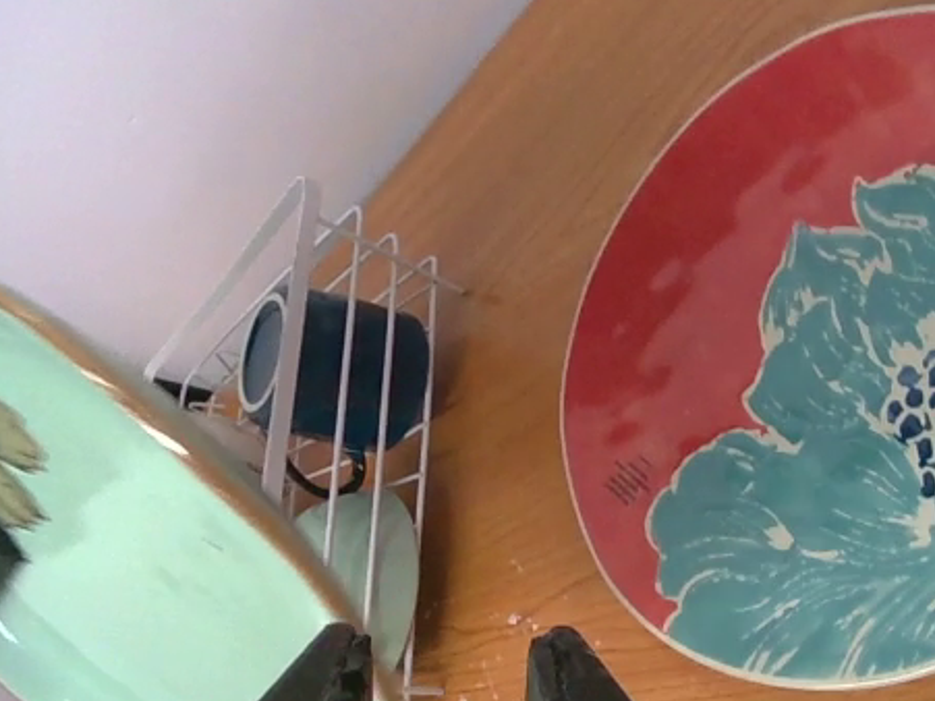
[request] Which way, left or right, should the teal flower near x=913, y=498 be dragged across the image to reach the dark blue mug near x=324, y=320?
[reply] left
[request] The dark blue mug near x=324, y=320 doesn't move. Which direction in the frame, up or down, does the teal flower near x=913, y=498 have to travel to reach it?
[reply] up
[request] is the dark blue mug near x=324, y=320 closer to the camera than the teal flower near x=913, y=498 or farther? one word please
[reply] farther
